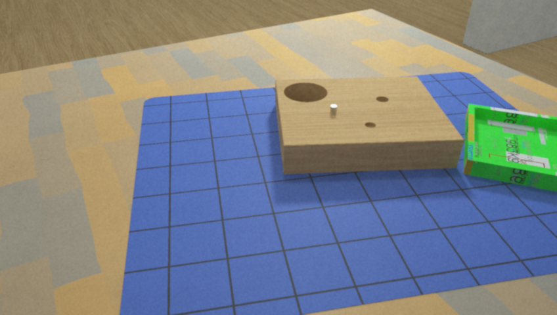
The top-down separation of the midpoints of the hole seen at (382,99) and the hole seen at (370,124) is 0.047 m.
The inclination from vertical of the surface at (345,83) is 90 deg.
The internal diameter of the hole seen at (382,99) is 0.011 m.
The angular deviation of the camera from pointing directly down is 55 deg.
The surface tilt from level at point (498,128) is 0 deg.
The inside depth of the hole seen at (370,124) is 0.003 m.
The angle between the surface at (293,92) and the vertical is 0 deg.
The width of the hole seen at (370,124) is 0.009 m.
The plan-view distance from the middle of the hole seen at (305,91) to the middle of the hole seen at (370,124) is 0.075 m.
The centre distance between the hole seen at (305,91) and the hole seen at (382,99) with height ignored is 0.067 m.
